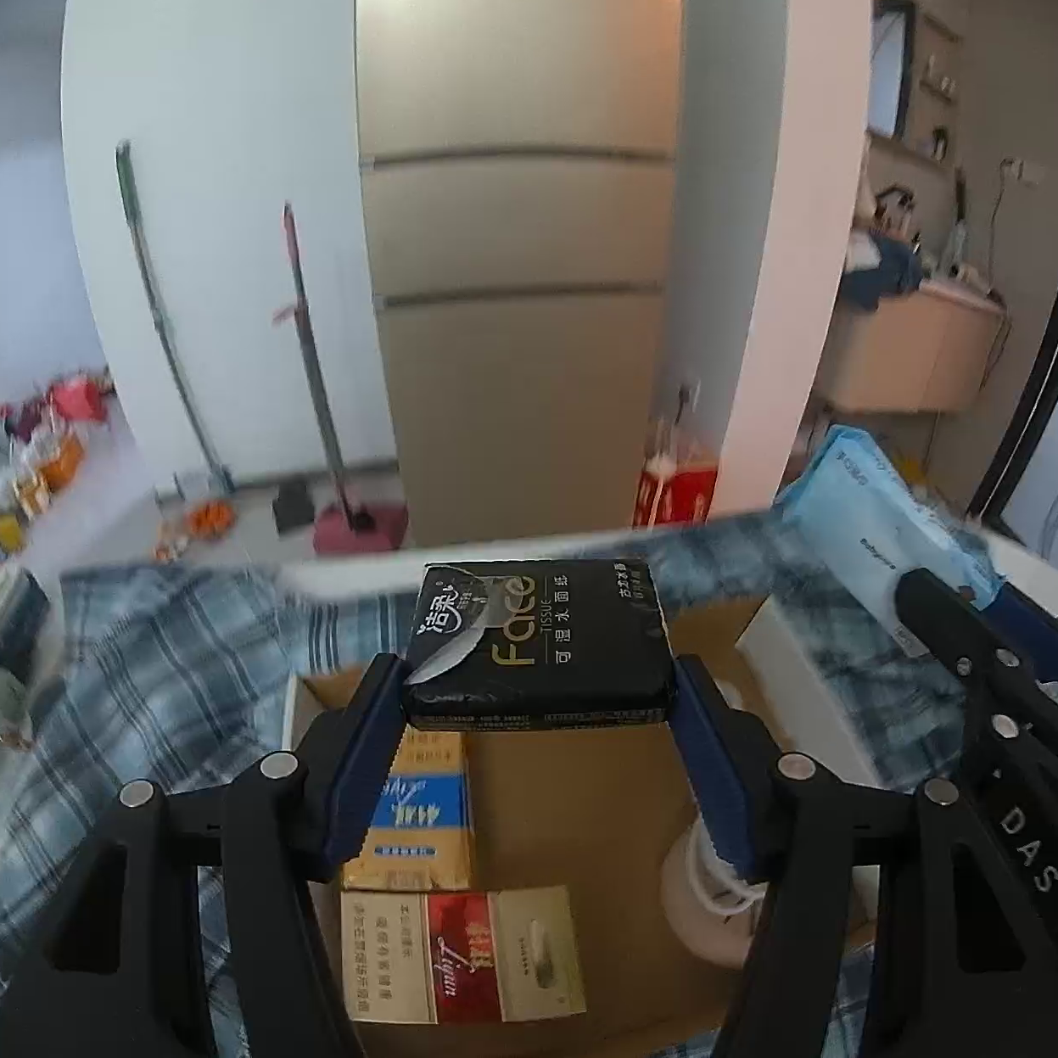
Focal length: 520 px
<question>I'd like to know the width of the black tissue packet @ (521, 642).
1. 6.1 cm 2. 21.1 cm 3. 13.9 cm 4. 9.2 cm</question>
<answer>1</answer>
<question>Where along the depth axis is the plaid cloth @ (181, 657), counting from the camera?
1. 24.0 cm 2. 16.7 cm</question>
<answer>1</answer>
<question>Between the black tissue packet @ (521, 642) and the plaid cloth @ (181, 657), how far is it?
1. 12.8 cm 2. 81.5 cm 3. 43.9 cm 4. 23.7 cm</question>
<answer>4</answer>
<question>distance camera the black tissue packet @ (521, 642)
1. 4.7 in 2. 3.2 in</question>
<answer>1</answer>
